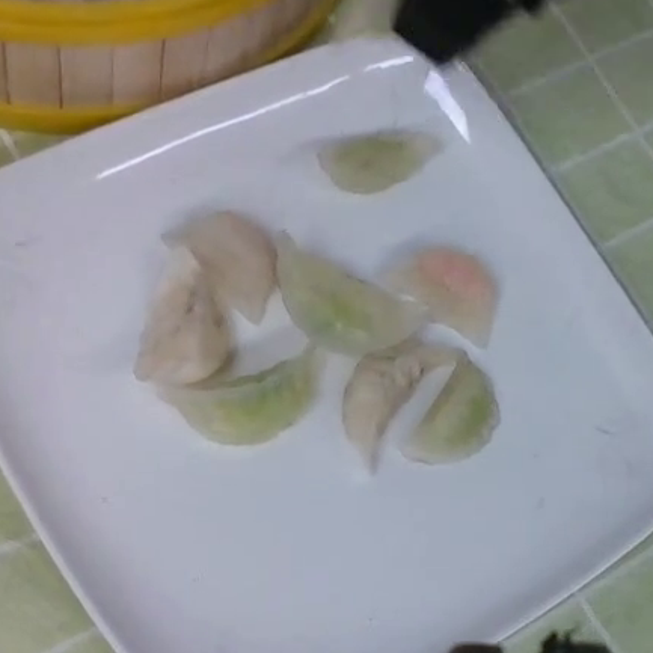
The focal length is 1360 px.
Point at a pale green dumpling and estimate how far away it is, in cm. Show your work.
Pixel: (239, 407)
Edge pixels: (187, 421), (315, 387)
Size in pixels = √((315 - 187)² + (421 - 387)²) = 132 px
True size ≈ 4.8 cm
Distance from the camera = focal length · true size / size in pixels = 1360 · 4.8 / 132 = 49.5 cm
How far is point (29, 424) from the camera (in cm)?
47.1
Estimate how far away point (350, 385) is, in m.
0.509
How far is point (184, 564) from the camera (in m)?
0.471
